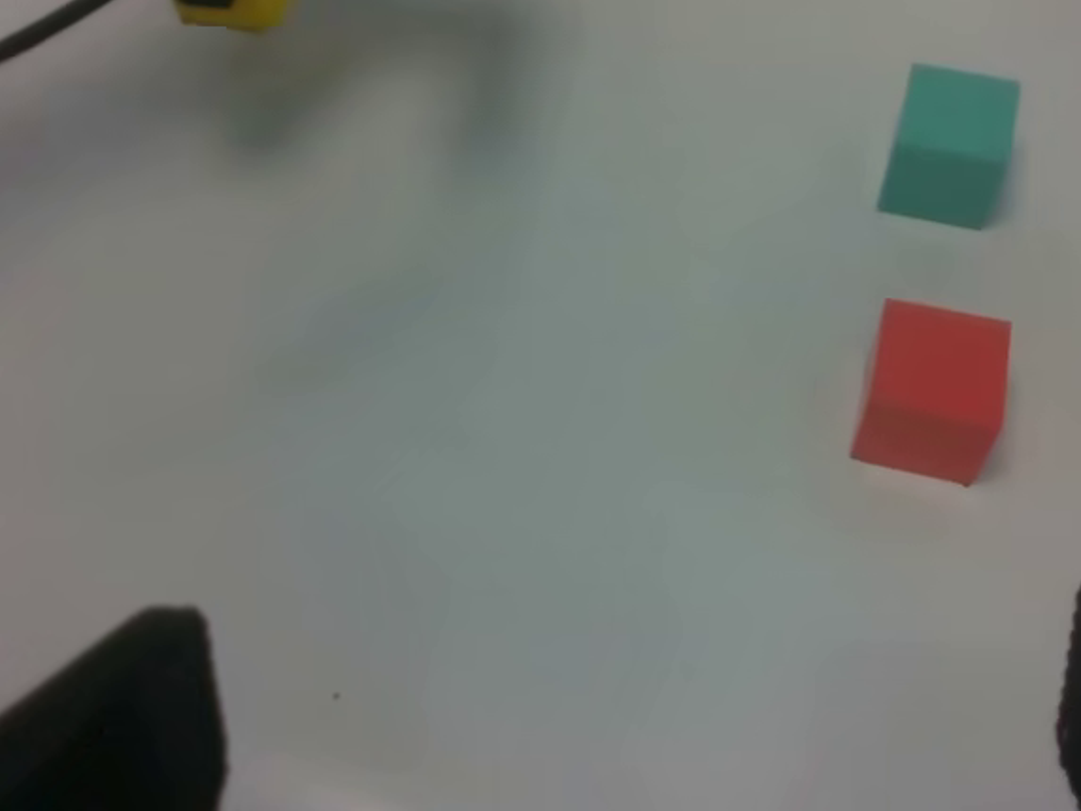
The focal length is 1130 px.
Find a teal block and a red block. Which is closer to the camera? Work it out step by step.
Teal block: pixel (947, 144), depth ≈ 40.7 cm
Red block: pixel (932, 389), depth ≈ 34.9 cm
Compare the depths: 34.9 < 40.7
Closer to the camera: red block
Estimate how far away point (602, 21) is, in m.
0.50
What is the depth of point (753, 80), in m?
0.48
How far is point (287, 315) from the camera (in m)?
0.41
